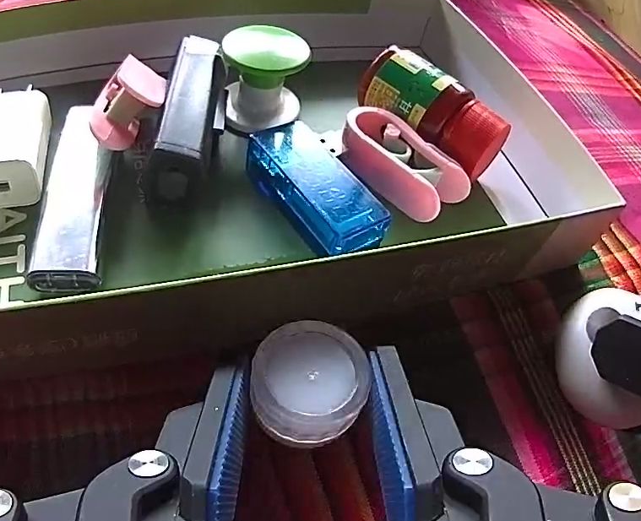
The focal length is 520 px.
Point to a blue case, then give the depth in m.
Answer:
[315,188], 0.160 m

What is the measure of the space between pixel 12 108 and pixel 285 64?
0.099m

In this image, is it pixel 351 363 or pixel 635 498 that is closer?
pixel 635 498

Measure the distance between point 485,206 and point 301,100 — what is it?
0.087 m

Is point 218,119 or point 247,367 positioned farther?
point 218,119

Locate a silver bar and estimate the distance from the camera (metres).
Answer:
(73,205), 0.146 metres

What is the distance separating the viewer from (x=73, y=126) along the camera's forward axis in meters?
0.166

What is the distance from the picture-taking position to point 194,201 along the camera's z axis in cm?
16.8

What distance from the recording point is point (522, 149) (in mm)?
204

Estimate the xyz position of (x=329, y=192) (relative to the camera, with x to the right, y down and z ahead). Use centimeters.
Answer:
(0.3, -2.1, 16.1)

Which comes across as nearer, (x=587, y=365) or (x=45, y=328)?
(x=45, y=328)

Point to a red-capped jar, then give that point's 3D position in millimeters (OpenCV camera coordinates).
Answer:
(431, 108), at (41, -55, 181)

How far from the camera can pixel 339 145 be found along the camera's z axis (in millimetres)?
198

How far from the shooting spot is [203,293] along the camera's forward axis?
0.113 meters

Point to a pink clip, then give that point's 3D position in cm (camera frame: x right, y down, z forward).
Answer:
[127,100], at (-6.1, -5.1, 15.3)

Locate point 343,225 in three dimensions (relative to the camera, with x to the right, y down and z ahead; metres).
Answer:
(0.007, -0.011, 0.156)

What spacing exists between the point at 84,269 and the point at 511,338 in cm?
13.2

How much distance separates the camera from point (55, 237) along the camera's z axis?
0.138 metres

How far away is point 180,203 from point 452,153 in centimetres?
9.8

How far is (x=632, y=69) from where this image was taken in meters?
0.326

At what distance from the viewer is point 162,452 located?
82 mm

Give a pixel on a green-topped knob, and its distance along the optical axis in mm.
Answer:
(264, 74), 171 mm

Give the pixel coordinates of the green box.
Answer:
[170, 340]
